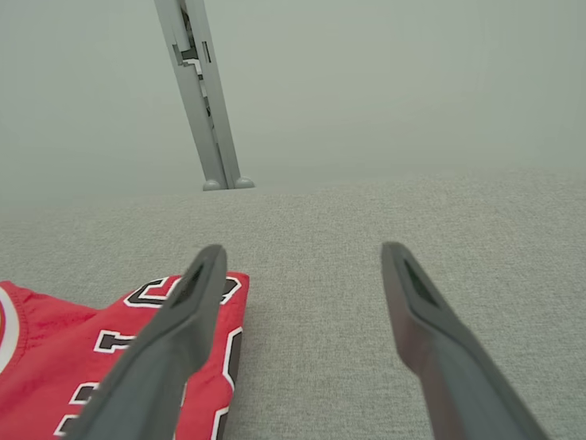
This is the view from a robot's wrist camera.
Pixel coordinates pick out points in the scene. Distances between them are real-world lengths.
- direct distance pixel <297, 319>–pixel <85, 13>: 67.3 centimeters
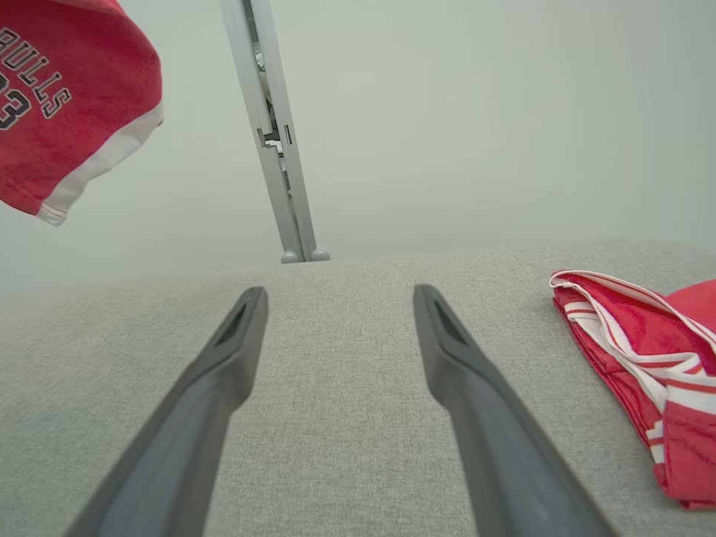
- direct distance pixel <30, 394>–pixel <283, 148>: 54.8 centimeters
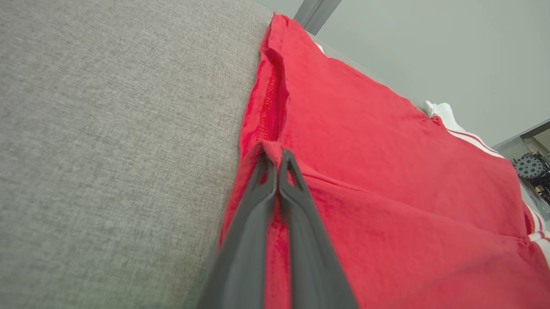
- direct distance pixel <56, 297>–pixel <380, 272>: 15.4 centimeters
